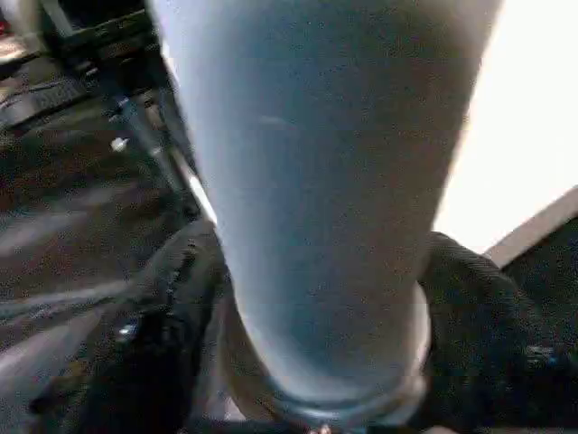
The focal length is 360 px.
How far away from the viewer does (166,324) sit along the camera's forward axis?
6.5cm

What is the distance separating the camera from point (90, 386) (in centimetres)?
5.3

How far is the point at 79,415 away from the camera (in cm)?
5.1

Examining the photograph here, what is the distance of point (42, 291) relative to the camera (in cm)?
17.7

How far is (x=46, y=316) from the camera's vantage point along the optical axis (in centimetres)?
16.8

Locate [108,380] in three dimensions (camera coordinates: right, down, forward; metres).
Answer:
(-0.028, 0.025, 0.055)

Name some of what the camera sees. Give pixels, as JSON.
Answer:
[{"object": "white table leg", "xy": [325, 181]}]

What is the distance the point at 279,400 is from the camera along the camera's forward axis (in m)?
0.082

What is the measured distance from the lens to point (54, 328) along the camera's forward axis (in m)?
0.163

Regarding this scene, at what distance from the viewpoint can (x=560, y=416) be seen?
5.3cm

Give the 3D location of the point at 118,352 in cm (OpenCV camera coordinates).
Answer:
(-2.8, 2.2, 5.8)
